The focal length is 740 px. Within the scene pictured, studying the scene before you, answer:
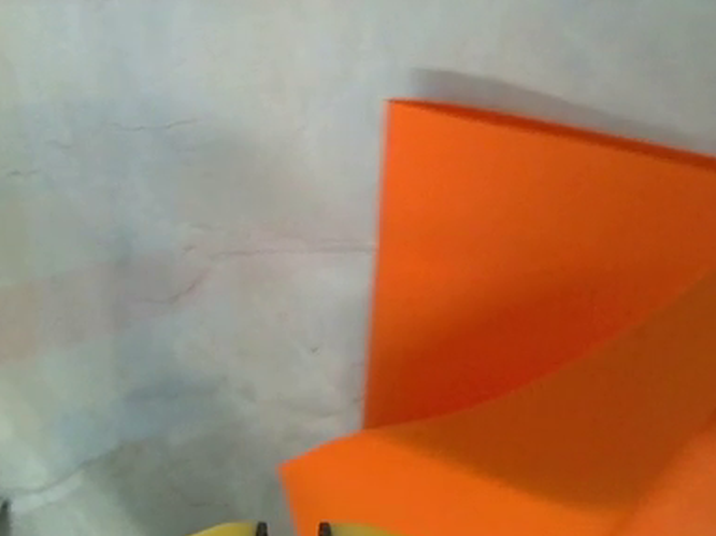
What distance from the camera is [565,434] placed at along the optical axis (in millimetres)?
122

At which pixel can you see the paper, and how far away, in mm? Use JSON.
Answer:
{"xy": [589, 299], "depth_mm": 114}

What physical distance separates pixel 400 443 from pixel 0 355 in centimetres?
25.1

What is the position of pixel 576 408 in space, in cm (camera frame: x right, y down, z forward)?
(3.4, 2.2, 12.0)

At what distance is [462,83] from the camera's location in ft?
0.40

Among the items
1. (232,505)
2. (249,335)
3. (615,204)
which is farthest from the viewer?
(232,505)

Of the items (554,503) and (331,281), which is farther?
(331,281)

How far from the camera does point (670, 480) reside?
0.11 metres

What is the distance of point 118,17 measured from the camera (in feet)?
0.62

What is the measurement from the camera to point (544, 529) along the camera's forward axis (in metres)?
0.13

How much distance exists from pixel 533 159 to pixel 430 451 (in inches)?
2.37

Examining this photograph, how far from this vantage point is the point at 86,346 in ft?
0.83

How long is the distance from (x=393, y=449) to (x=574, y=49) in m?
0.08

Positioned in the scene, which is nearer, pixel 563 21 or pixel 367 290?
pixel 563 21

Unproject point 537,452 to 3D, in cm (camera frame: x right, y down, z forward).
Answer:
(3.0, 3.1, 12.6)

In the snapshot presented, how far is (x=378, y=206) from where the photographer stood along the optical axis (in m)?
0.14

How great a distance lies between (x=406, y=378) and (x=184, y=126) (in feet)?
0.28

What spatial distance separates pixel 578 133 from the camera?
0.363 ft
